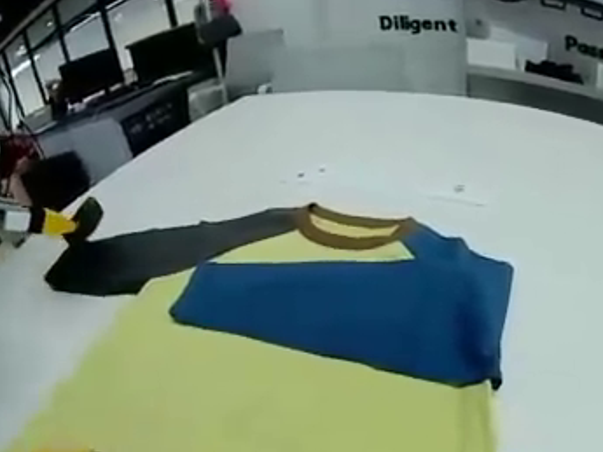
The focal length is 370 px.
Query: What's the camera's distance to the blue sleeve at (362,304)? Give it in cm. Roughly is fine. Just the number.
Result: 30
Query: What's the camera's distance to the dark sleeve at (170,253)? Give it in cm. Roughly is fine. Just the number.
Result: 41
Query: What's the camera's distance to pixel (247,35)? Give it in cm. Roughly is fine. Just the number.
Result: 221
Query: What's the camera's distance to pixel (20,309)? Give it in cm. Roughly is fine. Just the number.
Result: 38
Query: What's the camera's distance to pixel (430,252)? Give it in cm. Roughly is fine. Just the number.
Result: 35
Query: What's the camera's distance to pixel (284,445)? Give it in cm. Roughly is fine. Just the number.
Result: 21
